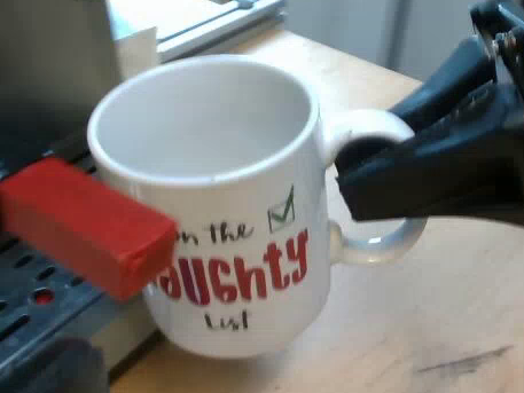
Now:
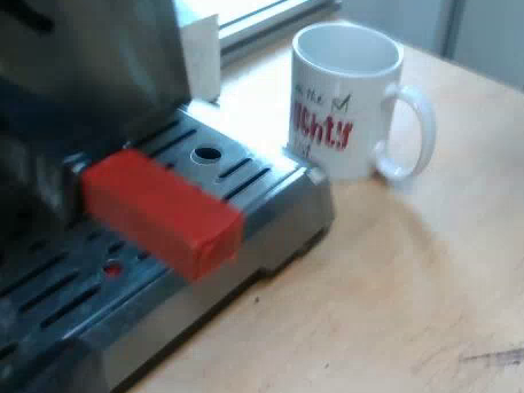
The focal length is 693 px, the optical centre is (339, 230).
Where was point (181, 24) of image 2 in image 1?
[118, 37]
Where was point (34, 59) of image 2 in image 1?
out of view
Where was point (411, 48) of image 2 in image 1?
[354, 60]
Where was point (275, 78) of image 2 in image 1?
hidden
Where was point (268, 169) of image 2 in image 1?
hidden
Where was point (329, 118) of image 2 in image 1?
hidden
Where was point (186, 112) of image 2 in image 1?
hidden
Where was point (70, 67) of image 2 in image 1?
out of view
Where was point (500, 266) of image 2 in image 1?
[451, 275]
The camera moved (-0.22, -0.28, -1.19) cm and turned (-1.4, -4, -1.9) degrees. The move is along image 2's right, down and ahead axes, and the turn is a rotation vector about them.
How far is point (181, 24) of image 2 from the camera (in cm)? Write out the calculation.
In image 1: (118, 37)
Lens distortion: small
Corrected for the turn = (118, 37) rotated by (1.4, 4, 1.9) degrees = (176, 16)
Disparity in y = 16 - 24 = -8 px, too small to triangulate
Depth ≈ 53.1 cm
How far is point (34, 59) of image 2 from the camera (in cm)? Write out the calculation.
In image 1: out of view, so can't triangulate
Depth ≈ 37.4 cm
